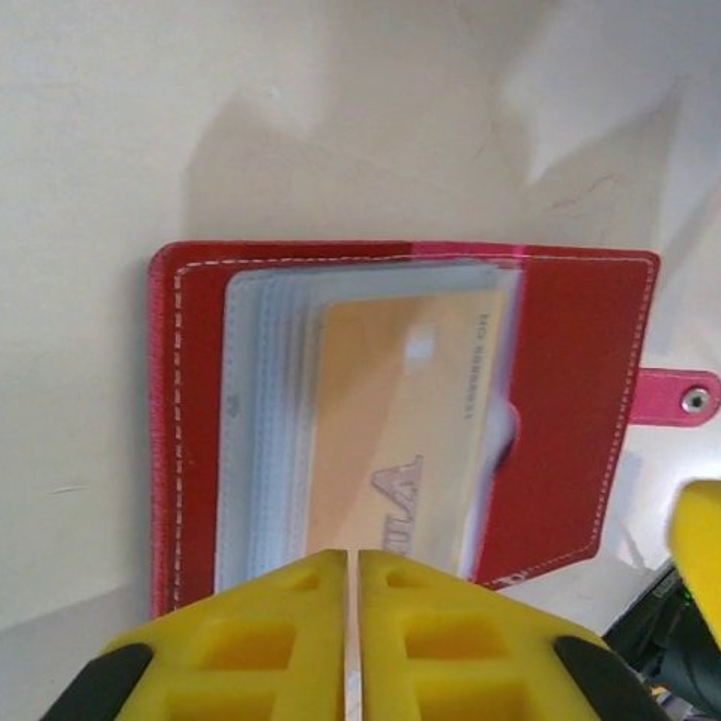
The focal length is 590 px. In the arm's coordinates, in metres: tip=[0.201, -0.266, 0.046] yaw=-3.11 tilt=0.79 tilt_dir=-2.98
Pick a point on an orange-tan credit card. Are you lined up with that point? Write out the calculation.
Orange-tan credit card: pixel (403, 421)
Spot straight below the gripper: (284, 533)
Gap right in the picture ≈ 0.030 m
Gap up in the picture ≈ 0.012 m
Picture right, in the arm's axes = (cos(yaw), sin(yaw)) = (cos(-3.11), sin(-3.11)) = (-1.000, -0.032)
Picture up, in the arm's axes = (-sin(yaw), cos(yaw)) = (0.032, -1.000)
Move = gap right × picture right + gap up × picture up = 0.030 × (-1.000, -0.032) + 0.012 × (0.032, -1.000) = (-0.030, -0.013) m
Target = tip + move = (0.201, -0.266) + (-0.030, -0.013) = (0.171, -0.279) m
Distance to move = √((-0.030)² + (-0.013)²) = 0.033 m
Lined up (within 0.02 m)? 0.033 ≥ 0.02, so no
